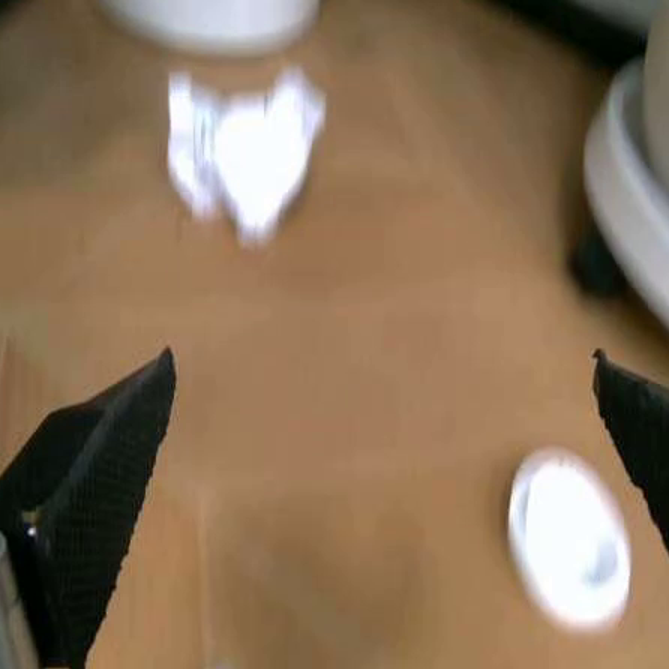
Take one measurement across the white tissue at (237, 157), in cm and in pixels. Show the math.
Actual size ~ 13.5 cm
Edges: (168, 157), (308, 157)
Size in pixels = 308 - 168 = 140 px
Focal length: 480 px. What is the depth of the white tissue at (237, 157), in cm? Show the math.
Depth = focal length * actual size / size in pixels = 480 * 13.5 / 140 = 46.3 cm
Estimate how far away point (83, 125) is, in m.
0.496
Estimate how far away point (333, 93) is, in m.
0.587
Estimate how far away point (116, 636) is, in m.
0.294
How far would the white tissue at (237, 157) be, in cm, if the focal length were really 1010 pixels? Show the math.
Depth = focal length * actual size / size in pixels = 1010 * 13.5 / 140 = 97.4 cm
